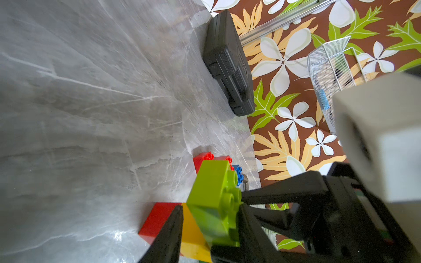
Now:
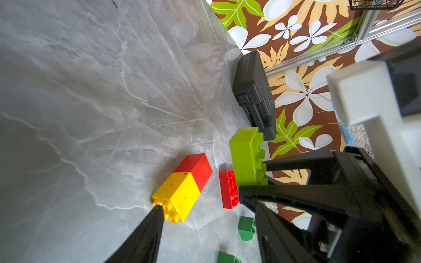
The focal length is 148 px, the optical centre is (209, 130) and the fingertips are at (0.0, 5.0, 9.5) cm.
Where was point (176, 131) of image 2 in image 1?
[121, 114]
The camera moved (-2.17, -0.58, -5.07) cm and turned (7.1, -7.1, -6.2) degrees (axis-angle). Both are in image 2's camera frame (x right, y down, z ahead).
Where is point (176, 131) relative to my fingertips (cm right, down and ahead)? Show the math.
In image 1: (121, 114)
Lens distortion: small
Corrected for the turn = (121, 114) rotated by (-7.1, 7.1, 6.2) degrees = (146, 125)
Parallax in x = 146 - 176 = -30 px
Pixels from centre = 146 - 209 = -63 px
Depth = (focal length · move right - pixels from centre · move ahead) / parallax = (148 · (-2.17) - (-63) · (-5.07)) / (-30) = (-321.16 - 319.41) / (-30) = -640.57 / (-30) = 21.4 cm
Right of the camera = (x - centre x) · depth / focal length = (176 - 209) · 21.4 / 148 = -4.8 cm
Down from the camera = (y - centre y) · depth / focal length = (131 - 130) · 21.4 / 148 = 0.1 cm
Offset = (right, down, depth) - fingertips = (-4.8, 0.1, 21.4) - (0.0, 5.0, 9.5) = (-4.8, -4.9, 11.9) cm
Would closing now pinch that exact spot? no
